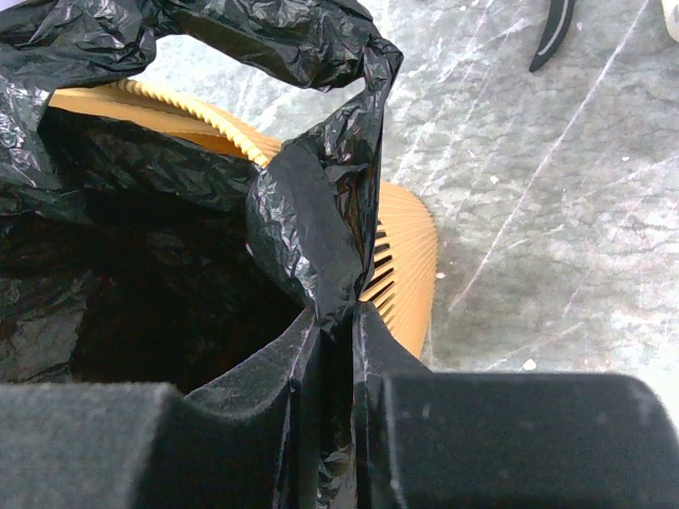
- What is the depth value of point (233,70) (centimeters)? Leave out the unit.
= 48.0
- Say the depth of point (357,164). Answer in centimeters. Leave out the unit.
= 13.6
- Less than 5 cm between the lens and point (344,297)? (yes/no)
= No
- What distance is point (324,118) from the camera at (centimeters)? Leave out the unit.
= 44.2
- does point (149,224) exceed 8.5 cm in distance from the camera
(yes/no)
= Yes
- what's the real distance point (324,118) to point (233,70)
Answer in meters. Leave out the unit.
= 0.118
